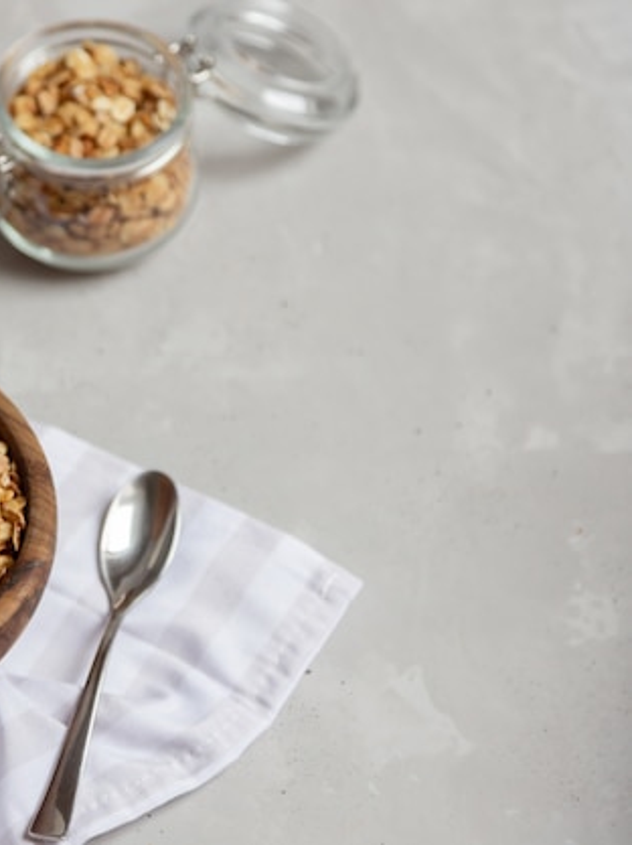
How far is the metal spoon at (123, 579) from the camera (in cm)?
75.9
